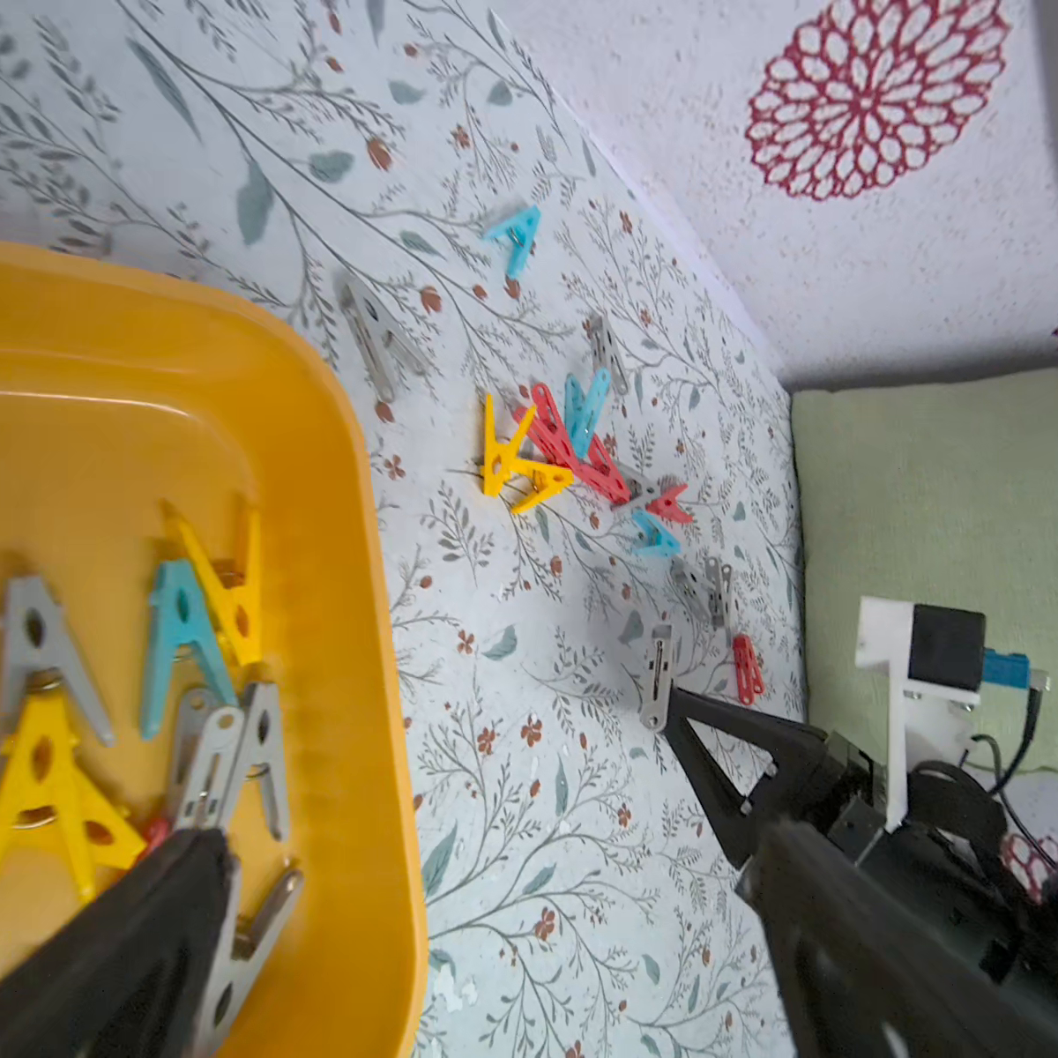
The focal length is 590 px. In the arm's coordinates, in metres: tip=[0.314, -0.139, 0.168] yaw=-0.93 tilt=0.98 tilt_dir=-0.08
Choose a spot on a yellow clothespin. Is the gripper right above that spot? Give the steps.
Yellow clothespin: at (503, 465)
Going straight down, the gripper lands at: (199, 758)
Gap right in the picture ≈ 0.153 m
Gap up in the picture ≈ 0.129 m
Picture right, in the arm's axes = (cos(yaw), sin(yaw)) = (cos(-0.93), sin(-0.93)) = (0.598, -0.802)
Picture up, in the arm's axes = (-sin(yaw), cos(yaw)) = (0.802, 0.598)
Move = gap right × picture right + gap up × picture up = 0.153 × (0.598, -0.802) + 0.129 × (0.802, 0.598) = (0.195, -0.046) m
New position = tip + move = (0.314, -0.139) + (0.195, -0.046) = (0.509, -0.185) m
Length of the move = √(0.195² + (-0.046)²) = 0.200 m
Lined up (within 0.02 m)? 0.200 ≥ 0.02, so no
